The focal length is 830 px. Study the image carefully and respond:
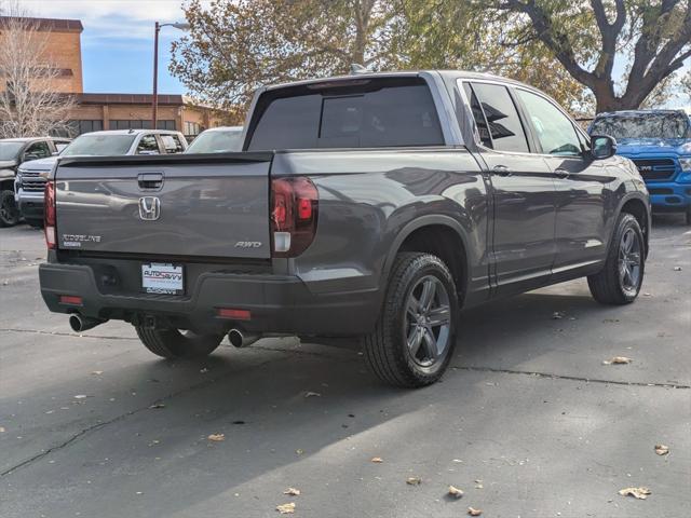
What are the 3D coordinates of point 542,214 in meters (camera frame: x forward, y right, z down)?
(6.13, 1.45, -0.33)

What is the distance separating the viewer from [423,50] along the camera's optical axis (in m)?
23.9

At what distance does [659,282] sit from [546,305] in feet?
6.01

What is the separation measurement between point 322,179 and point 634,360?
2690mm

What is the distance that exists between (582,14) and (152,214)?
2005 cm

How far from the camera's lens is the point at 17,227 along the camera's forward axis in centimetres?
1825

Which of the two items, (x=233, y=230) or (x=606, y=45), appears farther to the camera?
(x=606, y=45)

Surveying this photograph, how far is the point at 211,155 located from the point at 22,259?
8.85 m

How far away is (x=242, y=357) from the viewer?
6.09 metres

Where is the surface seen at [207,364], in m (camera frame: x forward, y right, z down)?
(5.95, -0.98, 0.75)

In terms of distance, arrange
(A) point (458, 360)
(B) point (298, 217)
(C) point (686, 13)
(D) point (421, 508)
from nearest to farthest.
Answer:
(D) point (421, 508) → (B) point (298, 217) → (A) point (458, 360) → (C) point (686, 13)

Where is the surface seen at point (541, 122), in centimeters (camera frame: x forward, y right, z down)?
(656, 154, -107)

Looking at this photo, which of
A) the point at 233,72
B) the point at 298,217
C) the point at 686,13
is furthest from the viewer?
the point at 233,72

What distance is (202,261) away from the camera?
14.9ft

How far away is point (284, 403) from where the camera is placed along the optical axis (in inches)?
196

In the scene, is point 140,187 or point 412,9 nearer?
point 140,187

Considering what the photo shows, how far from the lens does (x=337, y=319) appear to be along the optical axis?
450 cm

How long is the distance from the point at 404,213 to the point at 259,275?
3.21 feet

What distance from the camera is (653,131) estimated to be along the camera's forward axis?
14.9 m

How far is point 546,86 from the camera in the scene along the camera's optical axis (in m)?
37.2

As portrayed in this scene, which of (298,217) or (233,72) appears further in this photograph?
(233,72)

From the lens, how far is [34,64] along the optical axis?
49312mm

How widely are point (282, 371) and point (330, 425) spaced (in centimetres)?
119
